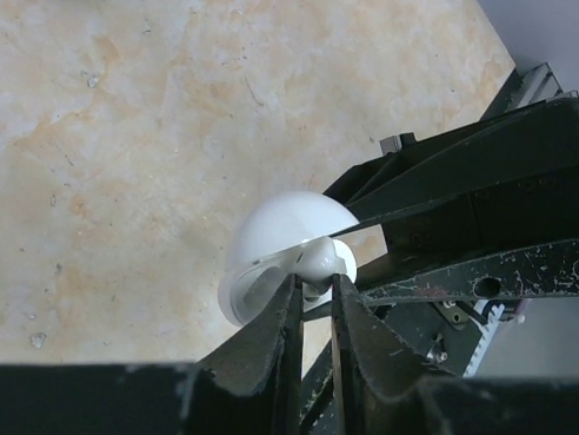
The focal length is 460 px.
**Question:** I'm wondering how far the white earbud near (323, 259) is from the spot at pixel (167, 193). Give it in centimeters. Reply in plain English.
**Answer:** The straight-line distance between the spot at pixel (167, 193) and the white earbud near (323, 259) is 21.6 cm.

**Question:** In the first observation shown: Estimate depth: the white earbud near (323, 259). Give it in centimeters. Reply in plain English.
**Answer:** The photo places the white earbud near (323, 259) at a depth of 14.2 cm.

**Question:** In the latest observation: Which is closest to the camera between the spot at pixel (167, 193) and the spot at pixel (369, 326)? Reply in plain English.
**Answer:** Weighing the spot at pixel (167, 193) against the spot at pixel (369, 326) for camera distance, the nearer is the spot at pixel (369, 326).

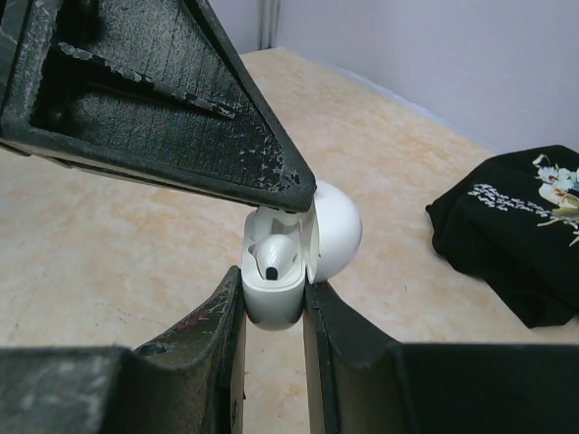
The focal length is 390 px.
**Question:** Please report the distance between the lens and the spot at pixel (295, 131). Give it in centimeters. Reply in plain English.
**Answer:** The camera sees the spot at pixel (295, 131) at a depth of 57.8 cm.

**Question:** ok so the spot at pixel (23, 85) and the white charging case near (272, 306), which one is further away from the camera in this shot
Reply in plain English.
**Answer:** Comparing the spot at pixel (23, 85) with the white charging case near (272, 306), the object at greater depth is the white charging case near (272, 306).

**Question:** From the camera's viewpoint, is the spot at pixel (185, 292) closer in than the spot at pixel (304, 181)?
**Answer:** No

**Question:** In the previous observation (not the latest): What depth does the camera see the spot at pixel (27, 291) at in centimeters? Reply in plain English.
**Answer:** The camera is separated from the spot at pixel (27, 291) by 28.1 cm.

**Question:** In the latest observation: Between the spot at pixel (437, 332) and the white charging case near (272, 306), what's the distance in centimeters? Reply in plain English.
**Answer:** The actual distance between the spot at pixel (437, 332) and the white charging case near (272, 306) is close to 27.2 cm.

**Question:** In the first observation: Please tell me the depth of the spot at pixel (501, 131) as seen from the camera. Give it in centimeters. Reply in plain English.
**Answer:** From the lens, the spot at pixel (501, 131) is about 15.3 cm away.

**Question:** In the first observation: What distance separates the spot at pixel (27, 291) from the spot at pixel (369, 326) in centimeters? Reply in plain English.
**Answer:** The segment joining the spot at pixel (27, 291) and the spot at pixel (369, 326) has a length of 25.3 cm.

